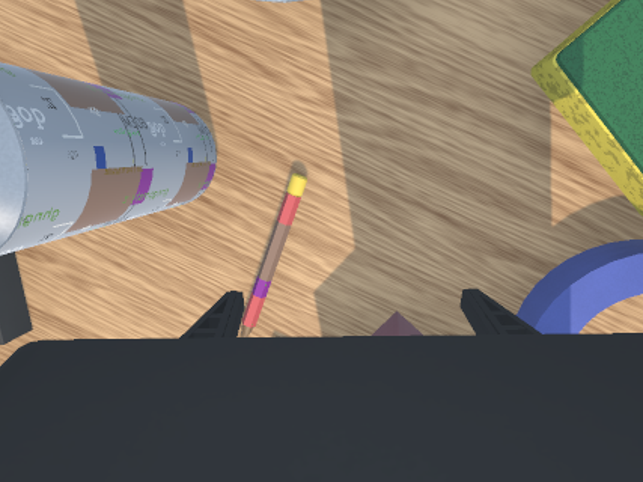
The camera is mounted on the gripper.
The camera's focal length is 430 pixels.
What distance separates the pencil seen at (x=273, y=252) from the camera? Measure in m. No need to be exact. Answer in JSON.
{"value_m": 0.23}
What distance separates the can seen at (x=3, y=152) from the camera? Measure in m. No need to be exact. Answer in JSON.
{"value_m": 0.10}
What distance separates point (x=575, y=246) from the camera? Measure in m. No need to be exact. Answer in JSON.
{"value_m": 0.21}
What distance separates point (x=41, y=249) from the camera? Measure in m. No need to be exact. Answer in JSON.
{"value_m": 0.25}
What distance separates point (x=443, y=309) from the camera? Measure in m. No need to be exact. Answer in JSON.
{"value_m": 0.23}
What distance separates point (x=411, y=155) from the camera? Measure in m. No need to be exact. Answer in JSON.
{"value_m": 0.22}
